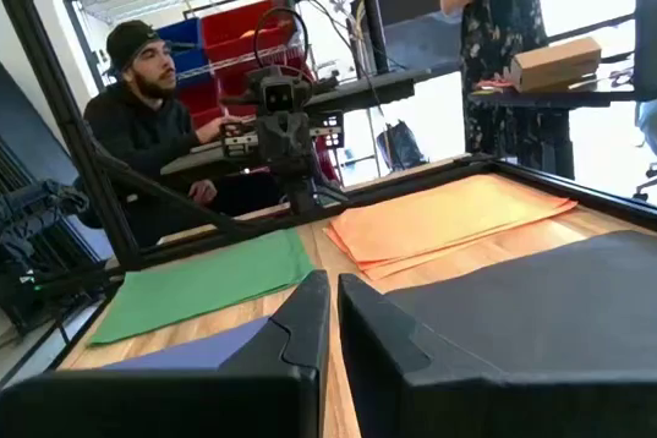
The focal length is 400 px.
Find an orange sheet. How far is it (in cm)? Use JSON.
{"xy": [397, 234], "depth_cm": 59.1}
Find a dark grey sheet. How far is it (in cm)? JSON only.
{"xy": [575, 310], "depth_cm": 33.9}
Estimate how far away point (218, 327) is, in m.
0.48
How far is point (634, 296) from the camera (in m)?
0.34
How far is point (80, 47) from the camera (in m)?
2.52
